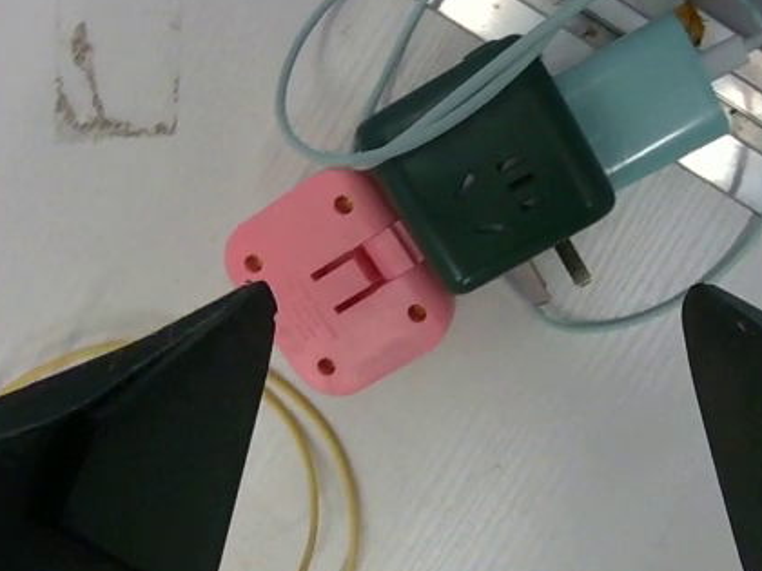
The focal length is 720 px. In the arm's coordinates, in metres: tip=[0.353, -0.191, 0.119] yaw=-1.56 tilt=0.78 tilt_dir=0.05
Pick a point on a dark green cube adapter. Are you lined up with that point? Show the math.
Dark green cube adapter: pixel (512, 180)
Spot straight below the gripper: (487, 264)
Error right in the image ≈ 0.006 m
Error up in the image ≈ 0.024 m
Image right, in the arm's axes = (cos(yaw), sin(yaw)) = (cos(-1.56), sin(-1.56)) = (0.011, -1.000)
Image up, in the arm's axes = (-sin(yaw), cos(yaw)) = (1.000, 0.011)
Move = error right × image right + error up × image up = 0.006 × (0.011, -1.000) + 0.024 × (1.000, 0.011) = (0.024, -0.006) m
Target = tip + move = (0.353, -0.191) + (0.024, -0.006) = (0.377, -0.197) m
Distance to move = √(0.024² + (-0.006)²) = 0.025 m
Lined up (within 0.02 m)? 0.025 ≥ 0.02, so no
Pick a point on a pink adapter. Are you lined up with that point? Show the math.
Pink adapter: pixel (363, 307)
Spot straight below the gripper: (487, 264)
Error right in the image ≈ -0.039 m
Error up in the image ≈ -0.017 m
Image right, in the arm's axes = (cos(yaw), sin(yaw)) = (cos(-1.56), sin(-1.56)) = (0.011, -1.000)
Image up, in the arm's axes = (-sin(yaw), cos(yaw)) = (1.000, 0.011)
Move = error right × image right + error up × image up = -0.039 × (0.011, -1.000) + (-0.017) × (1.000, 0.011) = (-0.017, 0.039) m
Target = tip + move = (0.353, -0.191) + (-0.017, 0.039) = (0.336, -0.152) m
Distance to move = √((-0.017)² + 0.039²) = 0.043 m
Lined up (within 0.02 m)? 0.043 ≥ 0.02, so no
